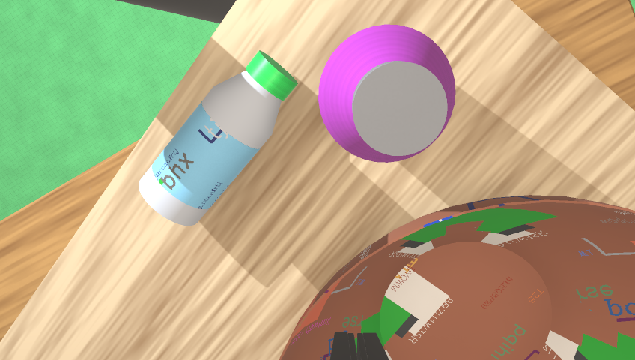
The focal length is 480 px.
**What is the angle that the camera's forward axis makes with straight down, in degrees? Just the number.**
15

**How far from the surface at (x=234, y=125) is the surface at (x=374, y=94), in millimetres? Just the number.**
140

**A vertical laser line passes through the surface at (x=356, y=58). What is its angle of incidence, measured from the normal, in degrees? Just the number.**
64

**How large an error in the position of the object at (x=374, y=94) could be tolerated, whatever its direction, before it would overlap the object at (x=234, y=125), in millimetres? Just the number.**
17

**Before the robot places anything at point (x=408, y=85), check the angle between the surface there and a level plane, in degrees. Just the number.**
0

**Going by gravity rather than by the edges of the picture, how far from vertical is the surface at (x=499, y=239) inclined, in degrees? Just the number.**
40

